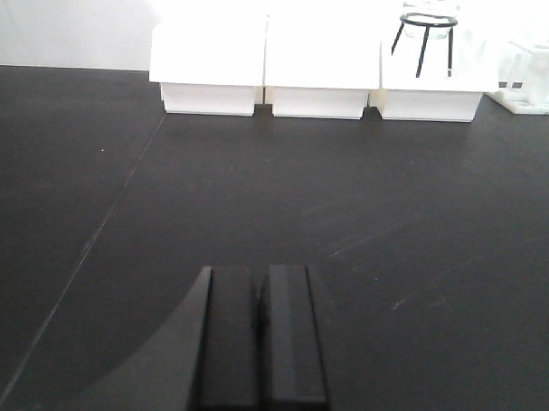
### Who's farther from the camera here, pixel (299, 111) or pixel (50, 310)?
pixel (299, 111)

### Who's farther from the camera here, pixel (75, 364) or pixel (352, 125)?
pixel (352, 125)

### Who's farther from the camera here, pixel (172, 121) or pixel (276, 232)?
pixel (172, 121)

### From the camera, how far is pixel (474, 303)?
13.4 inches

